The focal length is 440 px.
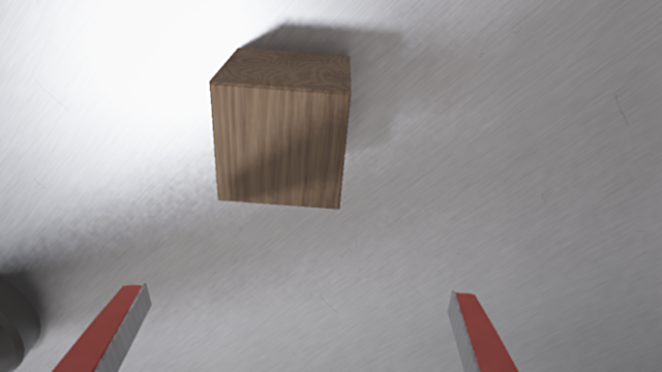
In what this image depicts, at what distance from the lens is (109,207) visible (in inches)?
9.07

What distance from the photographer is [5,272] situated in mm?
257

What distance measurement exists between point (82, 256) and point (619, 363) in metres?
0.341

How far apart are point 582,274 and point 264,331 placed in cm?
19.2

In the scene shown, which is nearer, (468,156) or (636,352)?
(468,156)

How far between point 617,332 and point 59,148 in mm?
333

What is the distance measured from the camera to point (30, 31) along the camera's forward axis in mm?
184

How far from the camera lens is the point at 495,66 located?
0.186 m

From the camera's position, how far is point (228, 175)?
16.2 centimetres

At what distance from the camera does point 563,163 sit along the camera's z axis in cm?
20.9

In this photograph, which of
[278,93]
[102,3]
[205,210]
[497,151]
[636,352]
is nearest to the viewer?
[278,93]

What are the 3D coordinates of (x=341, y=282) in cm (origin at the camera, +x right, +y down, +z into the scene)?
(0.6, 5.6, 25.4)

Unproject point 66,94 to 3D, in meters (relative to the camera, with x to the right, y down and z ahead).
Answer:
(-0.120, -0.042, 0.198)

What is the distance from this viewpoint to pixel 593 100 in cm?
19.3

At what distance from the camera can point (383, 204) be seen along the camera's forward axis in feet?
0.736

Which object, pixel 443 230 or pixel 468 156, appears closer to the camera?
pixel 468 156

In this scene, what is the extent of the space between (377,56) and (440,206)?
0.085 m
